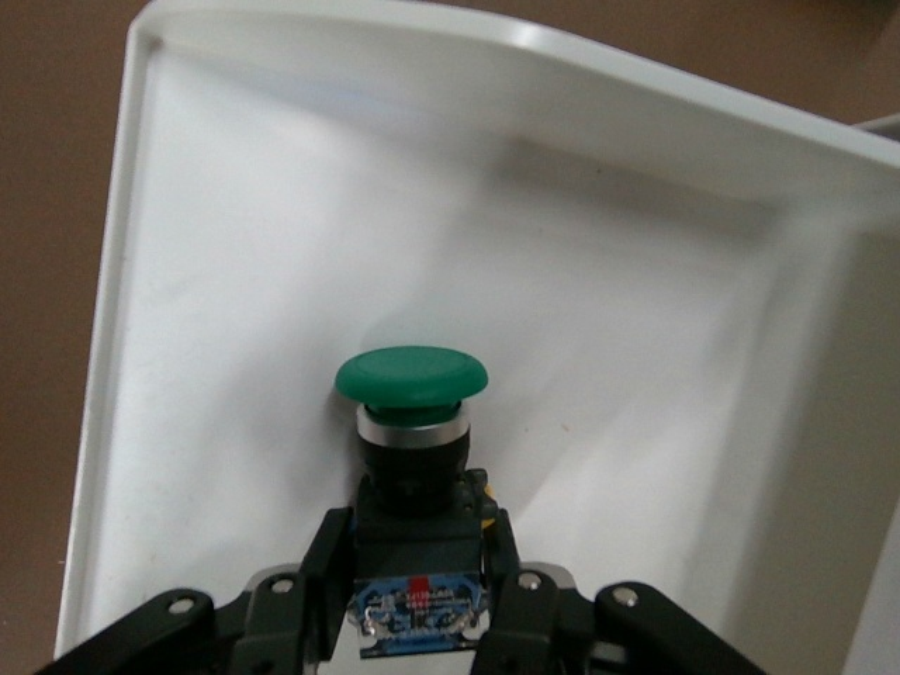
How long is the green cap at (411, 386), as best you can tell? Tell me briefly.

3.8 cm, roughly.

